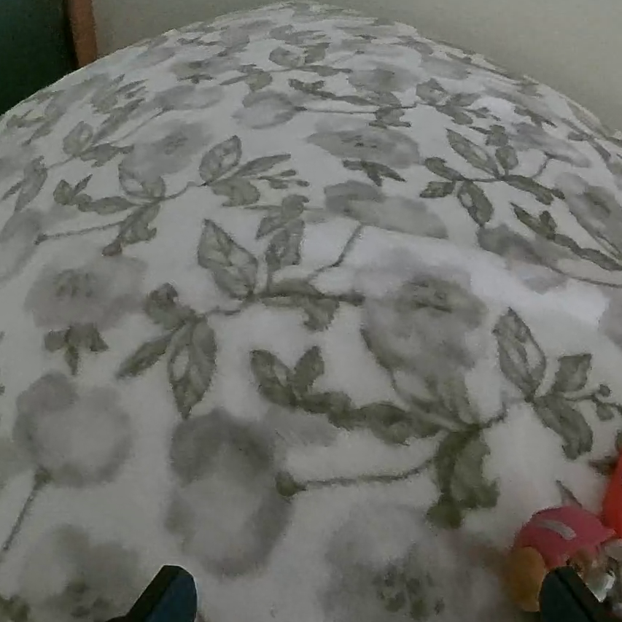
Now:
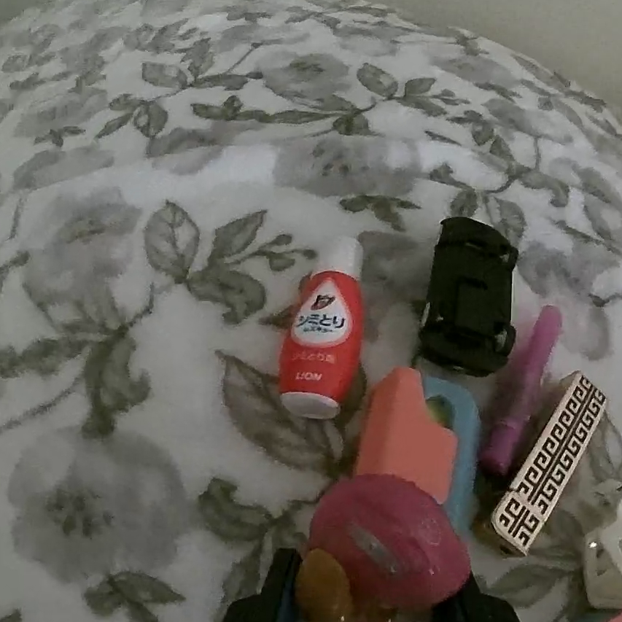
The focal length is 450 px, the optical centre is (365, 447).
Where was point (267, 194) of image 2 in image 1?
[591, 337]
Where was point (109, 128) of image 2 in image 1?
[433, 192]
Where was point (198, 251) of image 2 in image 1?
[544, 376]
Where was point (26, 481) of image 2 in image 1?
[353, 546]
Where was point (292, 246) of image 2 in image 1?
[610, 399]
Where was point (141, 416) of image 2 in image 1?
[488, 518]
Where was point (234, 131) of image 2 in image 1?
[556, 254]
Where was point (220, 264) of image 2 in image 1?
[561, 396]
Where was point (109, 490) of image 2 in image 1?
[448, 580]
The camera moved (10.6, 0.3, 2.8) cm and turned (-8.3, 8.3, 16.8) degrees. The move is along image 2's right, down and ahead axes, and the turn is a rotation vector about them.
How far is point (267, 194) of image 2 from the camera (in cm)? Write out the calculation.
In image 1: (591, 337)
Lens distortion: too large to triangulate
Depth by eye ≈ 18.0 cm
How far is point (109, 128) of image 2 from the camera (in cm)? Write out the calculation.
In image 1: (433, 192)
Lens distortion: too large to triangulate
Depth by eye ≈ 17.8 cm
